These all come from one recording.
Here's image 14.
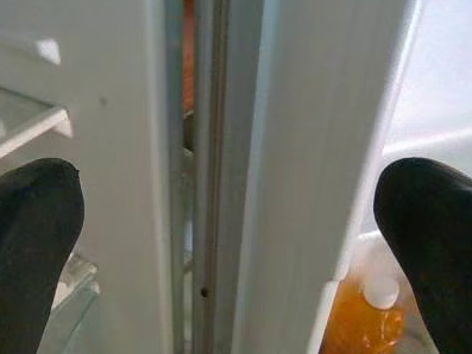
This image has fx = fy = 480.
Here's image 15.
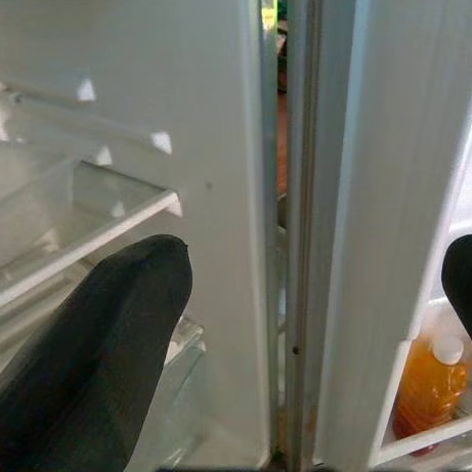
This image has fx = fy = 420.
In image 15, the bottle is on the right.
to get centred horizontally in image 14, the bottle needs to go left.
